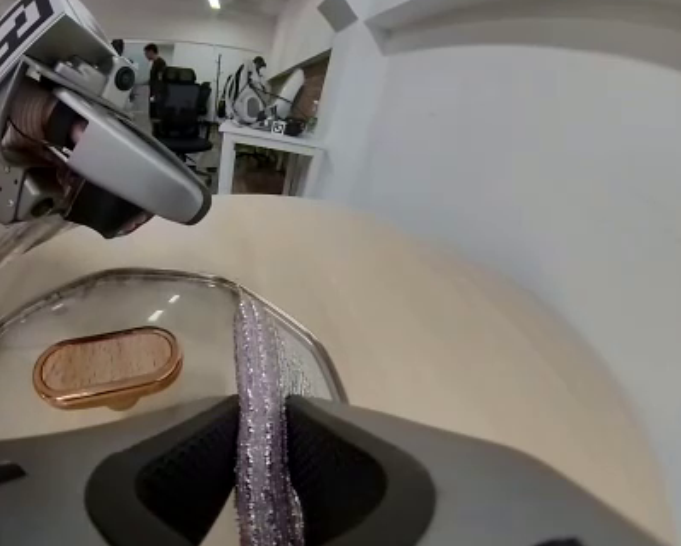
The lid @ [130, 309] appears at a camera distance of 18 cm.
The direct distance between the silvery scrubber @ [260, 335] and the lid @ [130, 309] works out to 17 cm.
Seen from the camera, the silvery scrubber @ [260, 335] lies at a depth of 11 cm.
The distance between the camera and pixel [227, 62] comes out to 367 cm.
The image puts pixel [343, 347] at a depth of 25 cm.
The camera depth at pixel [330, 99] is 138 cm.
